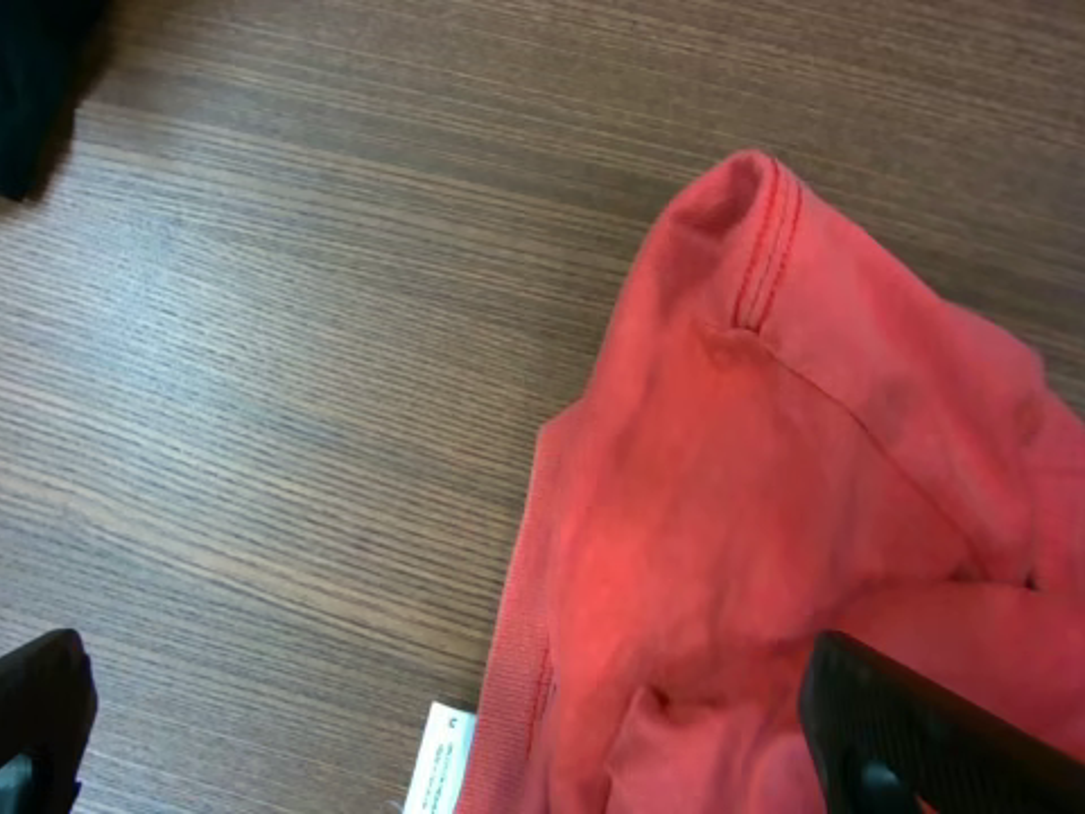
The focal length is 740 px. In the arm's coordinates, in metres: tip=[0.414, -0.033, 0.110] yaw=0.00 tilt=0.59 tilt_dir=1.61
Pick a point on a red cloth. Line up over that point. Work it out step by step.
Red cloth: at (821, 466)
Where the gripper would land: (459, 581)
Error right in the image ≈ 0.095 m
Error up in the image ≈ 0.033 m
Image right, in the arm's axes = (cos(yaw), sin(yaw)) = (cos(0.00), sin(0.00)) = (1.000, 0.000)
Image up, in the arm's axes = (-sin(yaw), cos(yaw)) = (0.000, 1.000)
Move = error right * image right + error up * image up = 0.095 * (1.000, 0.000) + 0.033 * (0.000, 1.000) = (0.095, 0.033) m
Target = tip + move = (0.414, -0.033) + (0.095, 0.033) = (0.509, 0.000) m
Length of the move = sqrt(0.095^2 + 0.033^2) = 0.101 m
Lined up to begin with (within 0.02 m)? 0.101 >= 0.02, so no
